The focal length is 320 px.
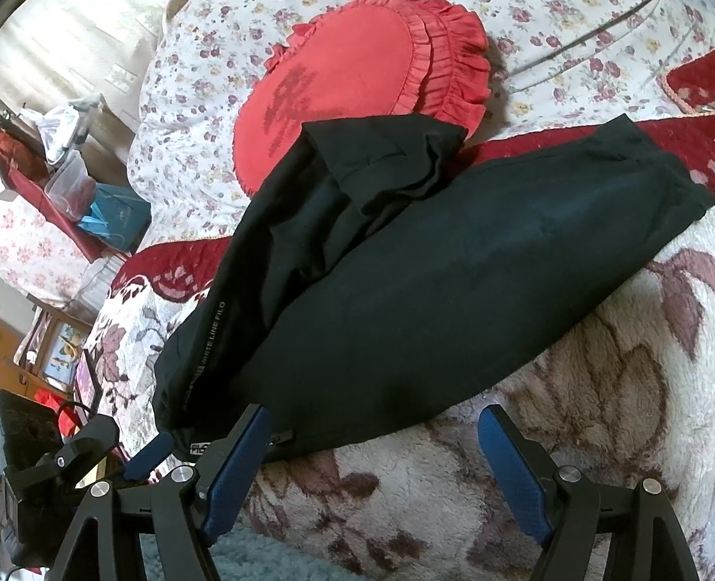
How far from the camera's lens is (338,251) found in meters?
0.261

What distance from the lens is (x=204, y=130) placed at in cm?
61.3

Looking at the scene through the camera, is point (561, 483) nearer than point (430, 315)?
Yes

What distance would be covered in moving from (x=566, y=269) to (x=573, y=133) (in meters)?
0.176

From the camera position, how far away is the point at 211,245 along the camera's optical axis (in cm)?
56.3

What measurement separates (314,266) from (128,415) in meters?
0.468

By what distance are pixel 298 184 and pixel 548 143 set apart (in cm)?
22.6

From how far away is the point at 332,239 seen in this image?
0.262 m

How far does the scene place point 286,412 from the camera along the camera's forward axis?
0.689 ft

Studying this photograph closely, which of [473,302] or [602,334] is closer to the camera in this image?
[602,334]

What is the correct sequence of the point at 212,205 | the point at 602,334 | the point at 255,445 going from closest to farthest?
the point at 255,445 → the point at 602,334 → the point at 212,205

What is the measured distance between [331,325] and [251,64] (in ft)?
1.878

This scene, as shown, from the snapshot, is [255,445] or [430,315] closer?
[255,445]

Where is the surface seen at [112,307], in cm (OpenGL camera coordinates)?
(-57.5, -2.1, -57.5)

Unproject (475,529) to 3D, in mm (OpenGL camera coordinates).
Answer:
(57, -114, -112)

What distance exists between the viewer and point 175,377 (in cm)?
23.6

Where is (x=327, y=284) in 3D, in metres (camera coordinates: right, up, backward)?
(-0.024, 0.005, -0.256)

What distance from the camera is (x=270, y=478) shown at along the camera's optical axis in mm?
204

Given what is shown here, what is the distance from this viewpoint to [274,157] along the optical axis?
37.3 centimetres

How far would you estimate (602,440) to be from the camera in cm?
9.8

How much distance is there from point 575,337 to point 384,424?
0.375 ft

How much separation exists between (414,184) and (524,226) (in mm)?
99

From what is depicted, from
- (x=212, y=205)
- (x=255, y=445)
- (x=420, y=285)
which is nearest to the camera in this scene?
(x=255, y=445)
